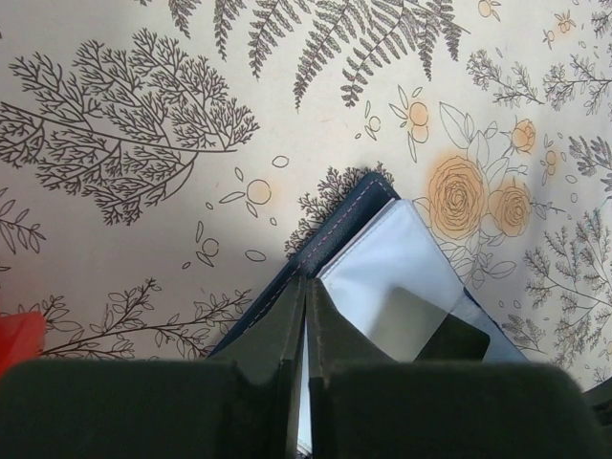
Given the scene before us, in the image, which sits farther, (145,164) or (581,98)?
(581,98)

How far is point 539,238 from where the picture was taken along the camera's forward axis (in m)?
0.223

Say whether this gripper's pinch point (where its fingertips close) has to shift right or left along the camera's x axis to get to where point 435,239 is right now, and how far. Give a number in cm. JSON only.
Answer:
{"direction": "right", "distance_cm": 5.9}

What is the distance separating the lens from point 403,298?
0.555 ft

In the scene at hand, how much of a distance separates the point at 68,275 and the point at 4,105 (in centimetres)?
4.9

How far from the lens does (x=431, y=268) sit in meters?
0.175

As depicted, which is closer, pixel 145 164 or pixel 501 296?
pixel 145 164

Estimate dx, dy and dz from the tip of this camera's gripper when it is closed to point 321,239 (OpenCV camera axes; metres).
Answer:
(0.006, -0.016, 0.008)

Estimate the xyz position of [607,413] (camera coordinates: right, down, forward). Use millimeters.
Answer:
(121, 74, 160)

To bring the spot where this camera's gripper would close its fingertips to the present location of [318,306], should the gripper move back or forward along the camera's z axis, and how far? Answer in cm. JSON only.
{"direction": "back", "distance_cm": 3.8}

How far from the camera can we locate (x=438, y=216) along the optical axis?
0.187 metres

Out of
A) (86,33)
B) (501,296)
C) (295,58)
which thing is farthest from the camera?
(501,296)

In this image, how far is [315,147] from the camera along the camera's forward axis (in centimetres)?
15.5

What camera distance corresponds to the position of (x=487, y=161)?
0.199m

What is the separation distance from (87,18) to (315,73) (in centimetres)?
7.5

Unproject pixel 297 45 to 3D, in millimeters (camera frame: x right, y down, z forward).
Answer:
(-3, -67, 149)

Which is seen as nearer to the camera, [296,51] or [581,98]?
[296,51]

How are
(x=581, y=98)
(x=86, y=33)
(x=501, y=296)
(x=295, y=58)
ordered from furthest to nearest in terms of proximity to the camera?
(x=581, y=98), (x=501, y=296), (x=295, y=58), (x=86, y=33)

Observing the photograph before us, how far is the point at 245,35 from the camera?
14.0 centimetres

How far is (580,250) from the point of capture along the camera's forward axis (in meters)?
0.242

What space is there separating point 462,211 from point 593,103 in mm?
125

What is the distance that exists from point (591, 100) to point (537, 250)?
0.097 metres

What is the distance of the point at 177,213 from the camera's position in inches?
5.26

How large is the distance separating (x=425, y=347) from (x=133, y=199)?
0.131 meters

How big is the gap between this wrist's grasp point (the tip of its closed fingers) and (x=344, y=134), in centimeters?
6.0

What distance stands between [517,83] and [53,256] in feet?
0.711

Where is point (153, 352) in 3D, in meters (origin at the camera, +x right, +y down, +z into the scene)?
(-0.049, 0.040, 0.133)
